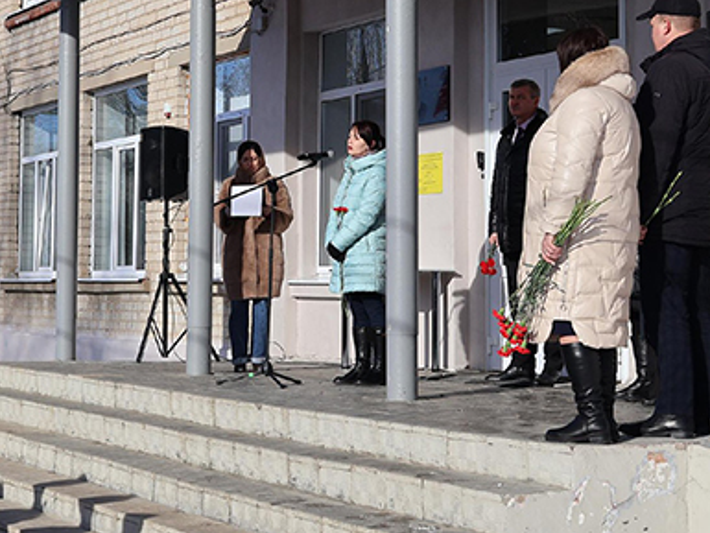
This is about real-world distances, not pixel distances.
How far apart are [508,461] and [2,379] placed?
6068 millimetres

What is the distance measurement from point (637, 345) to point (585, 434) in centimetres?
246

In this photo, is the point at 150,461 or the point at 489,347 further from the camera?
the point at 489,347

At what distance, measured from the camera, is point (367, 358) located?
31.6 feet

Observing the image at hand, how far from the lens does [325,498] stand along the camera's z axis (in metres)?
6.94

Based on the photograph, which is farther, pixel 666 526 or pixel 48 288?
pixel 48 288

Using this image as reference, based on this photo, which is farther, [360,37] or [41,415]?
[360,37]

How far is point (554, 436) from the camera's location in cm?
637

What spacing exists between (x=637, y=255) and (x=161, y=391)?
11.9 ft

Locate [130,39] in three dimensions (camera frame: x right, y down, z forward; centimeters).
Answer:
(-236, -238, 1591)

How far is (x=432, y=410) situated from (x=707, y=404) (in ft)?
5.01

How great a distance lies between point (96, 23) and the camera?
16804mm

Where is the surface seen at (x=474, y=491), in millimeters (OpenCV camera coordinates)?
(459, 868, 6095)

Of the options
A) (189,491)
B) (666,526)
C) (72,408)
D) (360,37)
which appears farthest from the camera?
(360,37)

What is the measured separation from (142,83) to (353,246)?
686 cm

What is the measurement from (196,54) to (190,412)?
2765 mm

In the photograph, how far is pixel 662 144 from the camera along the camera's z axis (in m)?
6.65

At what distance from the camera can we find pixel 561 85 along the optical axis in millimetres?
6452

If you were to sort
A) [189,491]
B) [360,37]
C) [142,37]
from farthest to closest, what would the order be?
[142,37]
[360,37]
[189,491]

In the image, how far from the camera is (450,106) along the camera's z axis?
443 inches

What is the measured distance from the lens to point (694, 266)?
21.8 feet

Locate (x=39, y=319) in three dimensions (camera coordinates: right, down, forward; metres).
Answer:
(-3.74, 0.64, 18.07)

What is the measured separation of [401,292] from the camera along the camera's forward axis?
801 centimetres
